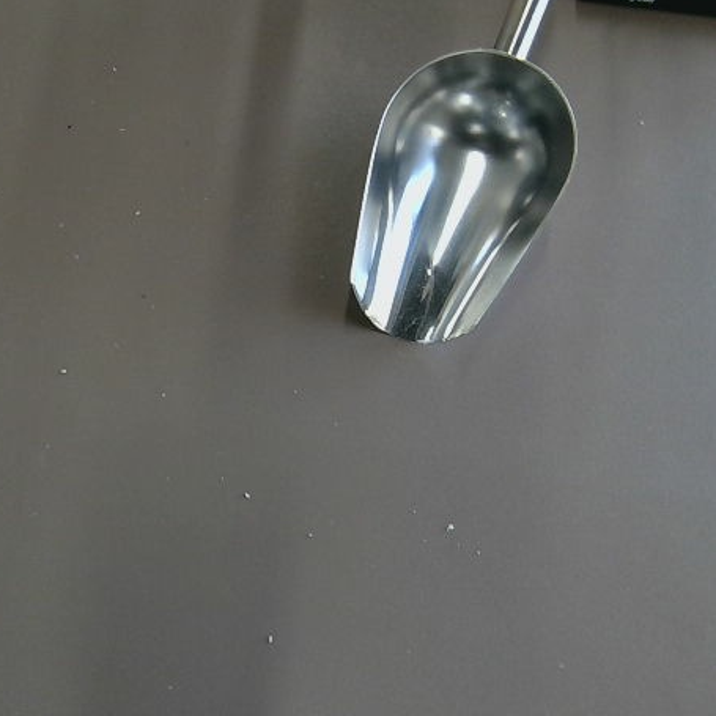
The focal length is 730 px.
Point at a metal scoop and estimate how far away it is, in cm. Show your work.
Position in the image: (457, 214)
Edges: (390, 98), (557, 196)
Size in the image = sqrt((557 - 390)^2 + (196 - 98)^2) = 194 px
True size ≈ 9.7 cm
Distance from the camera = focal length * true size / size in the image = 730 * 9.7 / 194 = 36.5 cm
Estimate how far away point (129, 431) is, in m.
0.378
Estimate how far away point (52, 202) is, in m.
0.409
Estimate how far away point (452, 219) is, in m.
0.373
